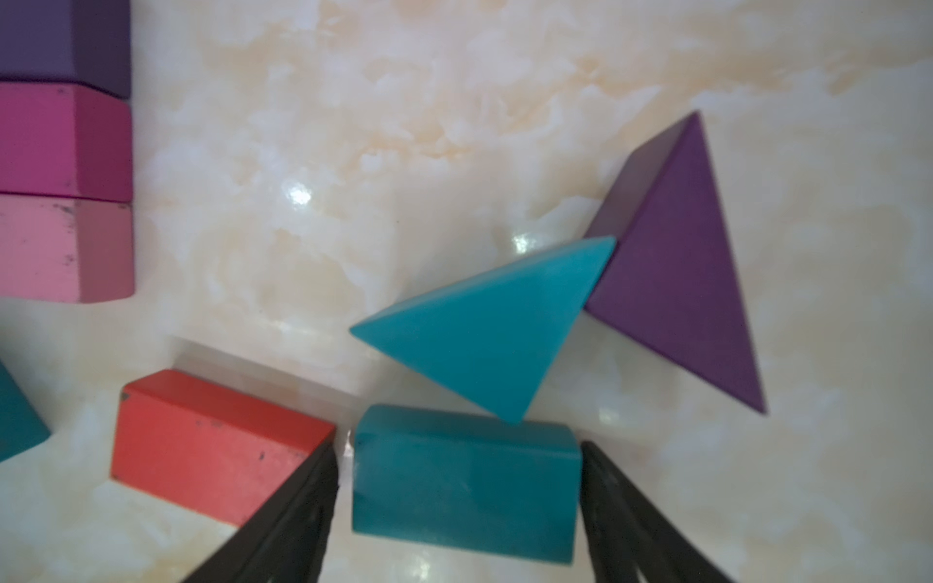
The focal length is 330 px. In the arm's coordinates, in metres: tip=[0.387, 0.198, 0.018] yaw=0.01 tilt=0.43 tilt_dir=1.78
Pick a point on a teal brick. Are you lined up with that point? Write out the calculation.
Teal brick: pixel (465, 485)
Spot straight below the gripper: (457, 465)
Offset right in the image ≈ 0.002 m
Offset up in the image ≈ 0.000 m
Image right, in the arm's axes = (cos(yaw), sin(yaw)) = (cos(0.01), sin(0.01)) = (1.000, 0.010)
Image up, in the arm's axes = (-sin(yaw), cos(yaw)) = (-0.010, 1.000)
Move = offset right * image right + offset up * image up = 0.002 * (1.000, 0.010) + 0.000 * (-0.010, 1.000) = (0.002, 0.000) m
New position = tip + move = (0.387, 0.198) + (0.002, 0.000) = (0.389, 0.198) m
Length of the move = sqrt(0.002^2 + 0.000^2) = 0.002 m
Lined up (within 0.02 m)? 0.002 < 0.02, so yes
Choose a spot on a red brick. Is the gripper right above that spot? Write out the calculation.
Red brick: pixel (213, 443)
Spot straight below the gripper: (457, 465)
Offset right in the image ≈ -0.070 m
Offset up in the image ≈ 0.007 m
Image right, in the arm's axes = (cos(yaw), sin(yaw)) = (cos(0.01), sin(0.01)) = (1.000, 0.010)
Image up, in the arm's axes = (-sin(yaw), cos(yaw)) = (-0.010, 1.000)
Move = offset right * image right + offset up * image up = -0.070 * (1.000, 0.010) + 0.007 * (-0.010, 1.000) = (-0.070, 0.006) m
New position = tip + move = (0.387, 0.198) + (-0.070, 0.006) = (0.317, 0.204) m
Length of the move = sqrt((-0.070)^2 + 0.006^2) = 0.070 m
Lined up (within 0.02 m)? 0.070 >= 0.02, so no
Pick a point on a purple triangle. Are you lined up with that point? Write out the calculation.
Purple triangle: pixel (677, 266)
Spot straight below the gripper: (457, 465)
Offset right in the image ≈ 0.046 m
Offset up in the image ≈ 0.056 m
Image right, in the arm's axes = (cos(yaw), sin(yaw)) = (cos(0.01), sin(0.01)) = (1.000, 0.010)
Image up, in the arm's axes = (-sin(yaw), cos(yaw)) = (-0.010, 1.000)
Move = offset right * image right + offset up * image up = 0.046 * (1.000, 0.010) + 0.056 * (-0.010, 1.000) = (0.045, 0.056) m
New position = tip + move = (0.387, 0.198) + (0.045, 0.056) = (0.432, 0.254) m
Length of the move = sqrt(0.045^2 + 0.056^2) = 0.072 m
Lined up (within 0.02 m)? 0.072 >= 0.02, so no
